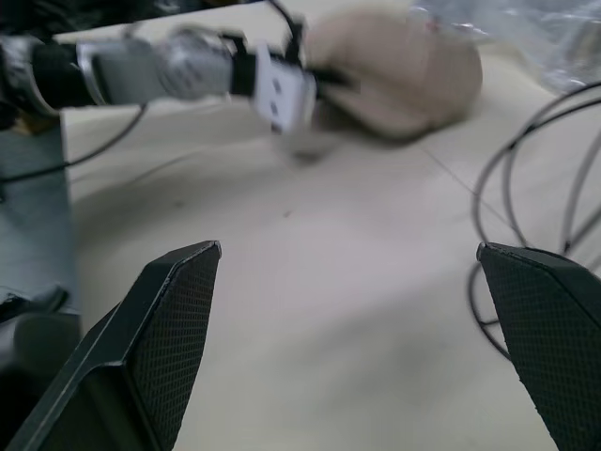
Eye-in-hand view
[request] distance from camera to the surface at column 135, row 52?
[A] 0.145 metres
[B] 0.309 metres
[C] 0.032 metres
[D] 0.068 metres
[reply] [B]
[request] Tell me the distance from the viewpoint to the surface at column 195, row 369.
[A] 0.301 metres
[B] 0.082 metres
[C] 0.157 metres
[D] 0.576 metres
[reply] [B]
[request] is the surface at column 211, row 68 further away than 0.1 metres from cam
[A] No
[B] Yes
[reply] [B]
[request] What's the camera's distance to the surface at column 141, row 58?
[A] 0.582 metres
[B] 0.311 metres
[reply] [B]
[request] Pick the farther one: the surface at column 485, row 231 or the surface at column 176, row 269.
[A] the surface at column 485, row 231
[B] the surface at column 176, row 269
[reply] [A]
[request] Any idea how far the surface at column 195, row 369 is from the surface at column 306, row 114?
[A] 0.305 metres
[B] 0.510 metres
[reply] [A]
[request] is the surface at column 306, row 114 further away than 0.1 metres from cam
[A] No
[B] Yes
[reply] [B]
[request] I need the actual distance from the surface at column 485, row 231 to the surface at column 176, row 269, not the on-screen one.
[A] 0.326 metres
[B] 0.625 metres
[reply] [A]
